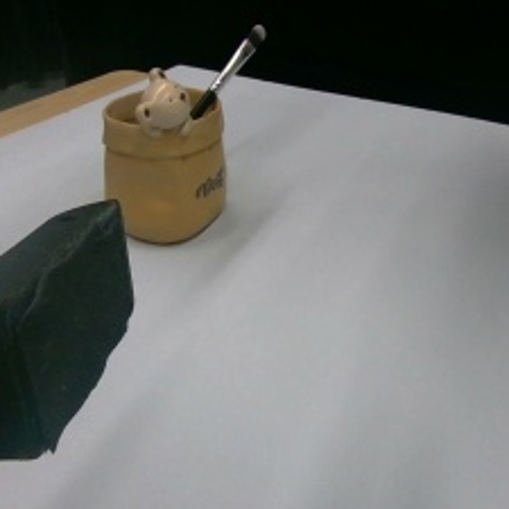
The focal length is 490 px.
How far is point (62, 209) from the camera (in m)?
0.349
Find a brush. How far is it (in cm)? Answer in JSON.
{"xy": [209, 96], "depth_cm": 32.3}
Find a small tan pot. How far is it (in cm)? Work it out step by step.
Location: (164, 170)
Endpoints: (105, 168), (225, 168)
Apparent size = 225 - 105 = 120 px
Actual size ≈ 7.4 cm
Depth = focal length · actual size / apparent size = 490 · 7.4 / 120 = 30.2 cm
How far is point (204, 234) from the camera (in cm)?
33.5
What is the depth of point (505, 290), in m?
0.304
